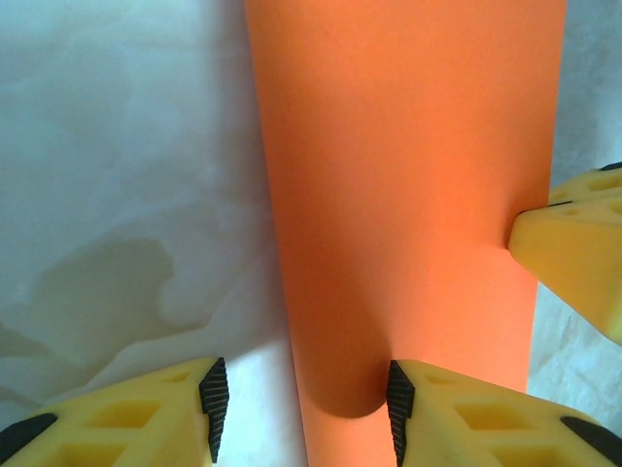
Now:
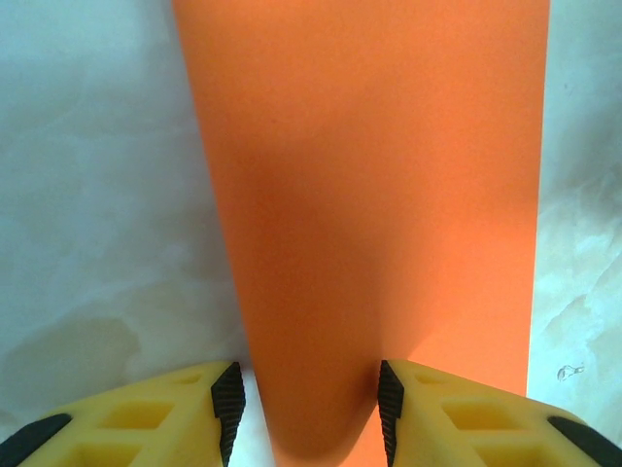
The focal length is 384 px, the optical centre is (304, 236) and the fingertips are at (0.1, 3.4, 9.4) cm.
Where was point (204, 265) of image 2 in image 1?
[239, 187]
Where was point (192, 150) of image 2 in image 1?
[234, 75]
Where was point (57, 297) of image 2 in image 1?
[97, 213]
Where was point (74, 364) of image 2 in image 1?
[109, 288]
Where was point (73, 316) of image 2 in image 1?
[111, 236]
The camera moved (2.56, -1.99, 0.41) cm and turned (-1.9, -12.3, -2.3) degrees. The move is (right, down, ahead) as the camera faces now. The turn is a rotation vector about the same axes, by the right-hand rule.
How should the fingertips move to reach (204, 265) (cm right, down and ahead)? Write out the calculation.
In image 1: (239, 187)
Lens distortion: small
With the camera's turn undone = (239, 187) rotated by (1.9, 12.3, 2.3) degrees = (324, 174)
Shift in x = 324 - 204 = 120 px
Pixels from centre = 324 - 304 = 20 px
Depth = (focal length * move right - pixels from centre * move ahead) / shift = (384 * 2.56 - 20 * 0.41) / 120 = (983.04 - 8.2) / 120 = 974.84 / 120 = 8.1 cm
Right of the camera = (x - centre x) * depth / focal length = (204 - 304) * 8.1 / 384 = -2.1 cm
Down from the camera = (y - centre y) * depth / focal length = (265 - 236) * 8.1 / 384 = 0.6 cm
From the fingertips = (right, down, depth) - fingertips = (-2.1, 0.6, 8.1) - (0.1, 3.4, 9.4) = (-2.2, -2.8, -1.3) cm
If I closed now, would that point be between the fingertips? no
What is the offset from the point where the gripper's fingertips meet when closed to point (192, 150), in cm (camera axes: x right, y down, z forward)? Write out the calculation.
In image 1: (234, 75)
Lens distortion: small
With the camera's turn undone = (234, 75) rotated by (1.9, 12.3, 2.3) degrees = (324, 61)
Shift in x = 324 - 192 = 132 px
Pixels from centre = 324 - 304 = 20 px
Depth = (focal length * move right - pixels from centre * move ahead) / shift = (384 * 2.56 - 20 * 0.41) / 132 = (983.04 - 8.2) / 132 = 974.84 / 132 = 7.4 cm
Right of the camera = (x - centre x) * depth / focal length = (192 - 304) * 7.4 / 384 = -2.2 cm
Down from the camera = (y - centre y) * depth / focal length = (150 - 236) * 7.4 / 384 = -1.7 cm
From the fingertips = (right, down, depth) - fingertips = (-2.2, -1.7, 7.4) - (0.1, 3.4, 9.4) = (-2.3, -5.1, -2.0) cm
If I closed now, would that point be between the fingertips? no
